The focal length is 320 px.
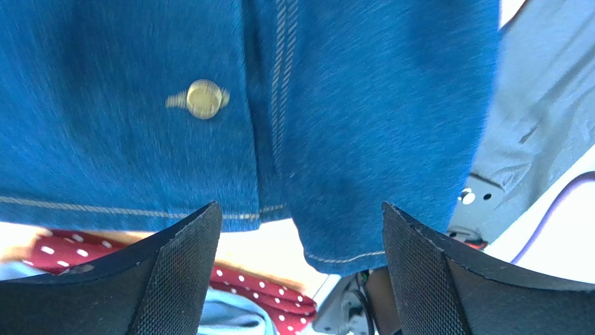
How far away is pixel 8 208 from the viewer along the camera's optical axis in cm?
18.5

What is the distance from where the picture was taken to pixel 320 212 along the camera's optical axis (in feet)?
0.587

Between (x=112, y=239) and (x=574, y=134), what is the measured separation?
1.054ft

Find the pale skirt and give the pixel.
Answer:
[228,322]

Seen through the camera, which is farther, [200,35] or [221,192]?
[221,192]

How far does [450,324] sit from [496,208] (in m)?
0.200

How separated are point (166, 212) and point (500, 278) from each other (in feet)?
0.597

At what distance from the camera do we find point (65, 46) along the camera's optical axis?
149 millimetres

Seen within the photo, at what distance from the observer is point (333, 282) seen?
0.278m

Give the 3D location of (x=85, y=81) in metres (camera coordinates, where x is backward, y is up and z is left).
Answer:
(-0.156, 0.042, 0.104)

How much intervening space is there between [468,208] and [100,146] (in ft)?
0.808

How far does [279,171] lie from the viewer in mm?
187

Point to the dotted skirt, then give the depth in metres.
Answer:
(67, 249), 0.199 metres

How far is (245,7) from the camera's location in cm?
14.6

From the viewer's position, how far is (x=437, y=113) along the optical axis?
0.495 ft

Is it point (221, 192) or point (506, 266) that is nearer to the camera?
point (506, 266)

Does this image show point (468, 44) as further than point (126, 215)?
No

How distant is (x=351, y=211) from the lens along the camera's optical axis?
17.6cm

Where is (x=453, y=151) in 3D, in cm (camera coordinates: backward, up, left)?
(-16.1, 0.8, -8.0)
